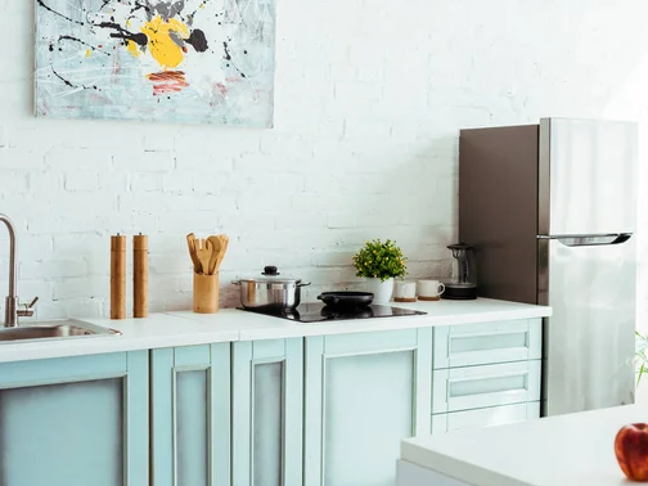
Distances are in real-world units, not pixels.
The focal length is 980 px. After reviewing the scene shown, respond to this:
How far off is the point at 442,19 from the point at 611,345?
168 cm

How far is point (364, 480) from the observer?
3680 mm

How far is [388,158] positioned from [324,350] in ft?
4.03

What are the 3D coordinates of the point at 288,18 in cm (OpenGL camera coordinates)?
(-15, 94, -411)

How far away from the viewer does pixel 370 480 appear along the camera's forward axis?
370 centimetres

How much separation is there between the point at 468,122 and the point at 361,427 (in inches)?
67.8

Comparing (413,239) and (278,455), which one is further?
(413,239)

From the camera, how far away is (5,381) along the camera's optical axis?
2899mm

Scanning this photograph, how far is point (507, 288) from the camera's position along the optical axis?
4370 millimetres

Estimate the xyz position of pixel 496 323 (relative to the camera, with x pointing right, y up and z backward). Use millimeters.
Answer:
(709, -329, -4016)

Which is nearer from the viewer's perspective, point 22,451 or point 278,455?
point 22,451

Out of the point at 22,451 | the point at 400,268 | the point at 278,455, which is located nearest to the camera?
the point at 22,451

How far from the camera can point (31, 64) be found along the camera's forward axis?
11.6 feet

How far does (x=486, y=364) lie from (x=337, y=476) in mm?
802

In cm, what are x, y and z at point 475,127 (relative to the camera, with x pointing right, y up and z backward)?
(72, 55, -469)

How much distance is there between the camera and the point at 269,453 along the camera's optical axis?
11.3 feet

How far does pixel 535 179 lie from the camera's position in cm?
423

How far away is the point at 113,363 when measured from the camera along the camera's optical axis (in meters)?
3.09

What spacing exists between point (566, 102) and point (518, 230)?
1.10m

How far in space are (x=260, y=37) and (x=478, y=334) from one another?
1.50m

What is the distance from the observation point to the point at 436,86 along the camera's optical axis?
4.59 m

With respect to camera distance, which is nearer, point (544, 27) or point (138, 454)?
point (138, 454)

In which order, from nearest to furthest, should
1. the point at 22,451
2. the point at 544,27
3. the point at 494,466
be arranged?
1. the point at 494,466
2. the point at 22,451
3. the point at 544,27
